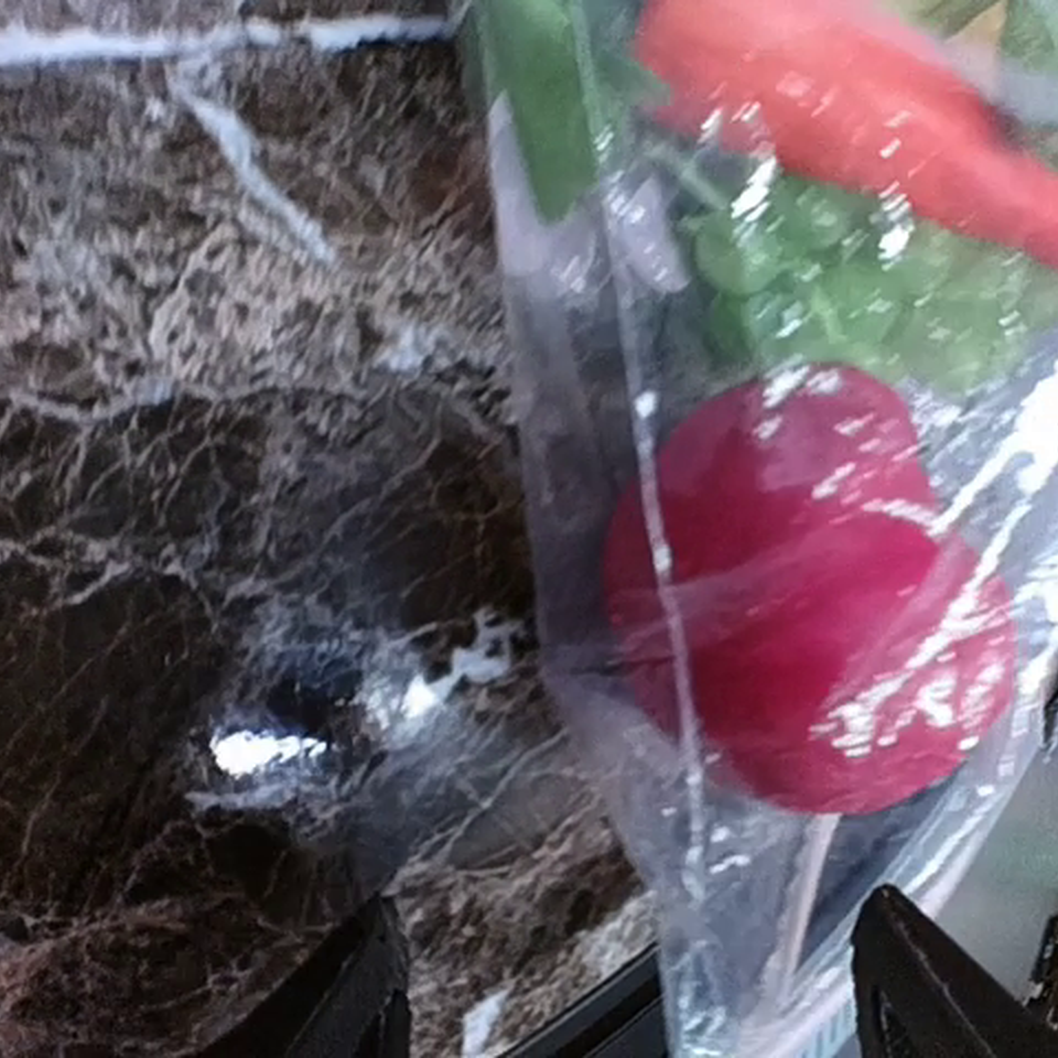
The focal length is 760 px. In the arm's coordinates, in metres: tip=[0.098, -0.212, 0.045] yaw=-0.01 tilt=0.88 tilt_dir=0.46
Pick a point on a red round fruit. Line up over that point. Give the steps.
Red round fruit: at (807, 594)
Spot straight below the gripper: (450, 836)
Gap right in the picture ~ 0.028 m
Gap up in the picture ~ 0.044 m
Picture right, in the arm's axes = (cos(yaw), sin(yaw)) = (cos(-0.01), sin(-0.01)) = (1.000, -0.010)
Picture up, in the arm's axes = (-sin(yaw), cos(yaw)) = (0.010, 1.000)
Move = gap right * picture right + gap up * picture up = 0.028 * (1.000, -0.010) + 0.044 * (0.010, 1.000) = (0.028, 0.044) m
New position = tip + move = (0.098, -0.212) + (0.028, 0.044) = (0.126, -0.168) m
Distance to move = sqrt(0.028**2 + 0.044**2) = 0.052 m
Lined up to begin with (within 0.02 m)? 0.052 >= 0.02, so no
